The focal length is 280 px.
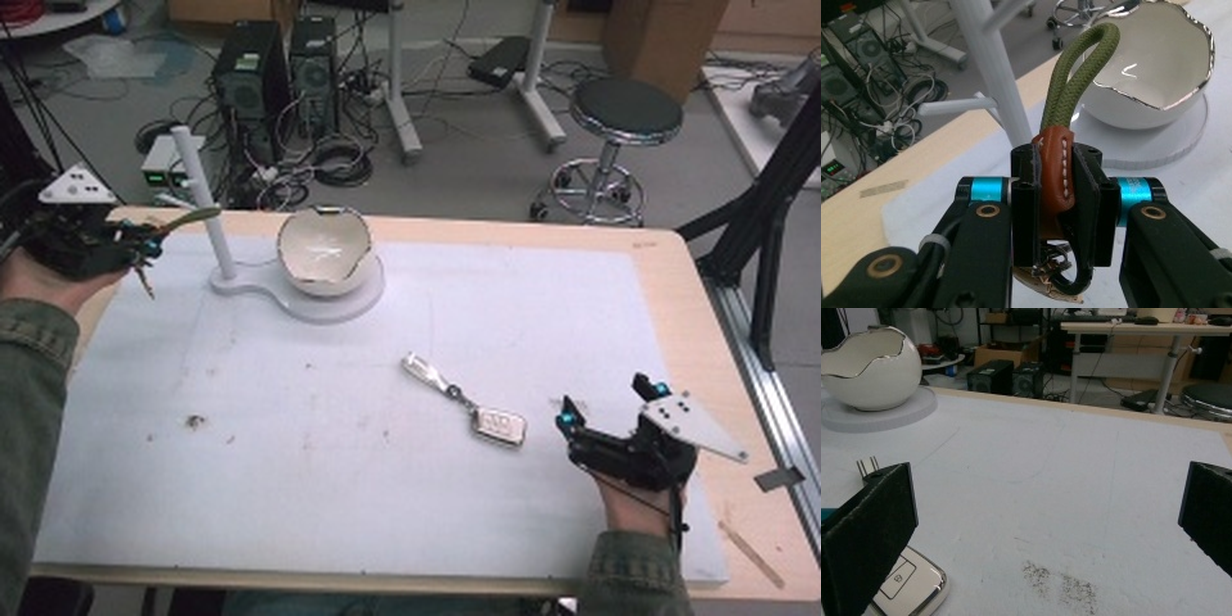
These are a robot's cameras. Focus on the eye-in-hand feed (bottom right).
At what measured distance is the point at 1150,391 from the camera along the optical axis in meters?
2.191

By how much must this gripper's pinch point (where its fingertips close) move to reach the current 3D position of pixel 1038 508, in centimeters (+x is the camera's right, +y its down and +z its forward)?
(0.5, 3.4, 12.9)

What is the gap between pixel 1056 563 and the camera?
19.5cm

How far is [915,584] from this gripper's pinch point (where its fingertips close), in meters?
0.110

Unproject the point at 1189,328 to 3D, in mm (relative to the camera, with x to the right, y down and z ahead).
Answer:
(706, -579, 1227)

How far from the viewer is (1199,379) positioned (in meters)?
2.237

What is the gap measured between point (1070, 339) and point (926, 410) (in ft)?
8.050

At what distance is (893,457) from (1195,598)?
11.89 inches

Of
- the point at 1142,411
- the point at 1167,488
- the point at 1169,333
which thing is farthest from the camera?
the point at 1142,411

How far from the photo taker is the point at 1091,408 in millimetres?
436

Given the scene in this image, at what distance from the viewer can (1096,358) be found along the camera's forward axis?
1732 millimetres

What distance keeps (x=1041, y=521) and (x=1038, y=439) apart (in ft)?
0.461

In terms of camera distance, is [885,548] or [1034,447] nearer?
[885,548]

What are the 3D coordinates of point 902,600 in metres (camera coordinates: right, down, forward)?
(-0.070, 0.078, 0.155)

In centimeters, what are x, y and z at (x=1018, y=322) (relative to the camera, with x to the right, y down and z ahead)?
(-8.6, -139.6, 278.1)

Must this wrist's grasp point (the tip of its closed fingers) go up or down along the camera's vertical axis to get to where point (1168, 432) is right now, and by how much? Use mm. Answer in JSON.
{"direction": "up", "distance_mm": 45}

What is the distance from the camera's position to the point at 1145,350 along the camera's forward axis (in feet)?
6.305

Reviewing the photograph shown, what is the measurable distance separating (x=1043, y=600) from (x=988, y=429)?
24.3 centimetres

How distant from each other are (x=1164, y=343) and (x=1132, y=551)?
2063 millimetres

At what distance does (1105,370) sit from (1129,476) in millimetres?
1627

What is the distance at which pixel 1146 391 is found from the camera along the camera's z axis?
222.6 cm

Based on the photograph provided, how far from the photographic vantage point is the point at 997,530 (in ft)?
0.724

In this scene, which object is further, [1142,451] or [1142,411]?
[1142,411]

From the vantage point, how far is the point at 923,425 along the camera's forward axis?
381 mm

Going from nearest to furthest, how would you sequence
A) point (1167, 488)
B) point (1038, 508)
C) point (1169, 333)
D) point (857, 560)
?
1. point (857, 560)
2. point (1038, 508)
3. point (1167, 488)
4. point (1169, 333)

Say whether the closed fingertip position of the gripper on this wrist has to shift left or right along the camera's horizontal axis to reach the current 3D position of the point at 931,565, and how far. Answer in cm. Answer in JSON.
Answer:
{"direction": "left", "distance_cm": 6.5}

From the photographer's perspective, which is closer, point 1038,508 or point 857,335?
point 1038,508
